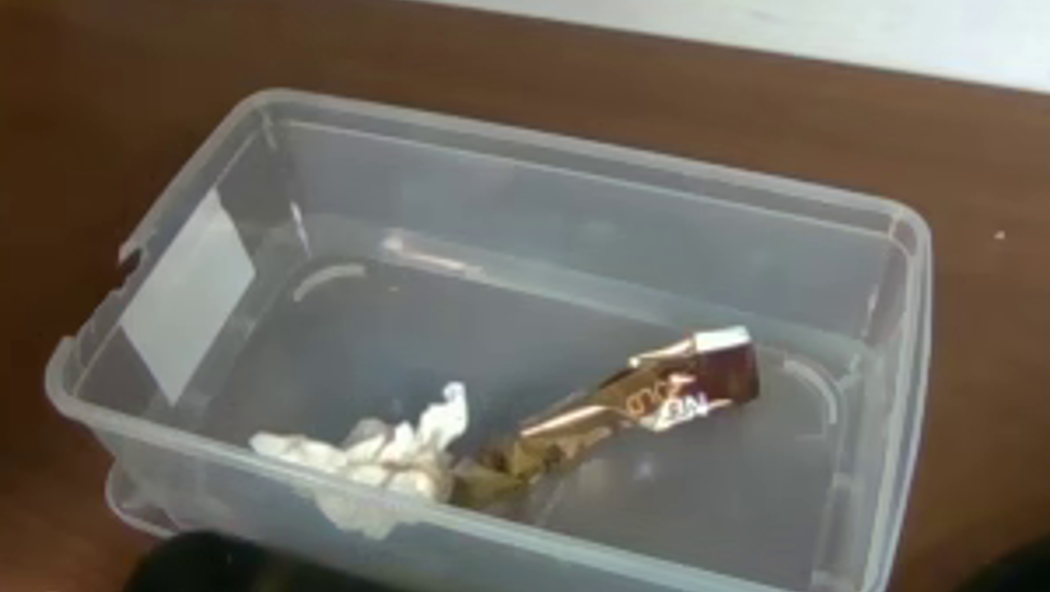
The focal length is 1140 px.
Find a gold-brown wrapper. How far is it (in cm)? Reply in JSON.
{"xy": [684, 380], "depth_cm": 49.9}
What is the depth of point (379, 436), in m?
0.474
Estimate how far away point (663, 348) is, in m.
0.502
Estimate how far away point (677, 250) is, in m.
0.526
